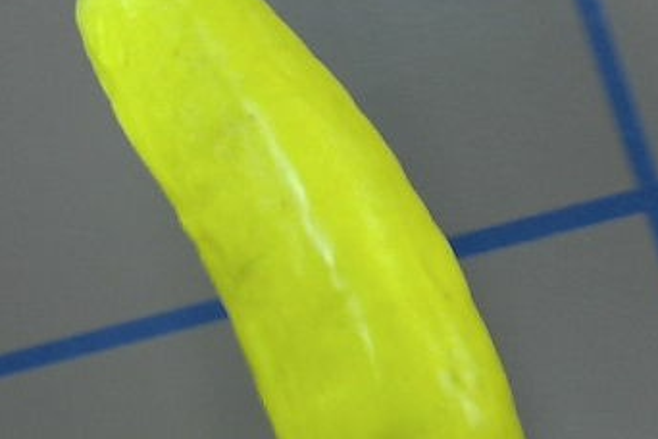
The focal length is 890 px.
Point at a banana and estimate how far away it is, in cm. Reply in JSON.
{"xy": [364, 341], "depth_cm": 13.7}
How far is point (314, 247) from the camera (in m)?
0.144
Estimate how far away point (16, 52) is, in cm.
43.8
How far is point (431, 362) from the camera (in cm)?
13.4
